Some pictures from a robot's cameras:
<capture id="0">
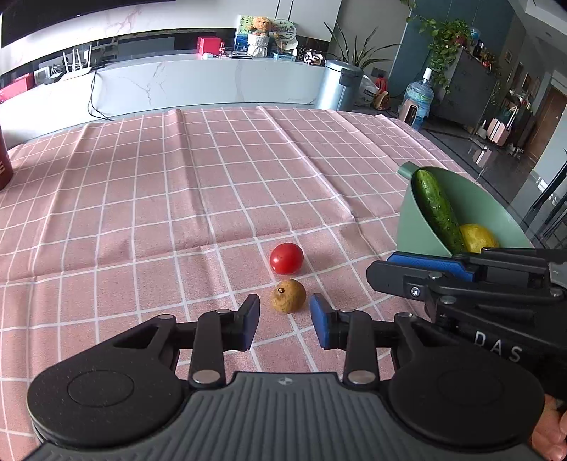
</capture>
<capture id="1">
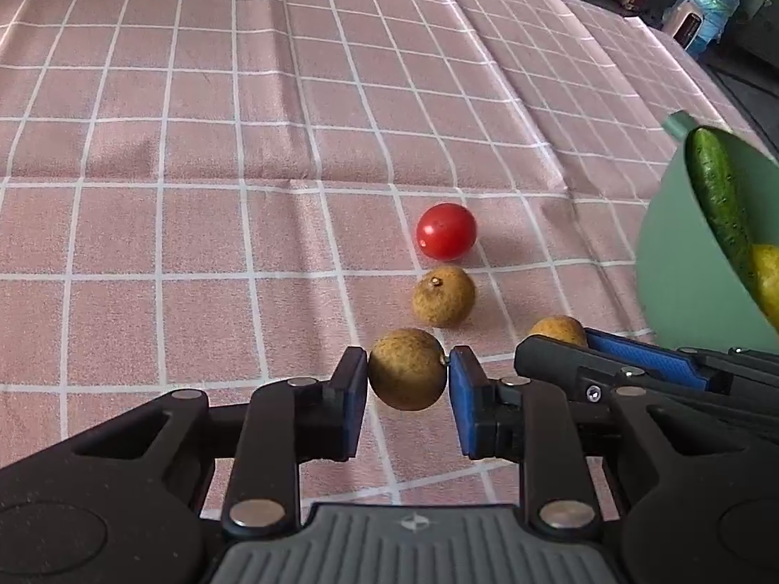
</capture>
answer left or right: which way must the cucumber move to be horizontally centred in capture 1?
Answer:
left
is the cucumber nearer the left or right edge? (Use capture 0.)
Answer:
right
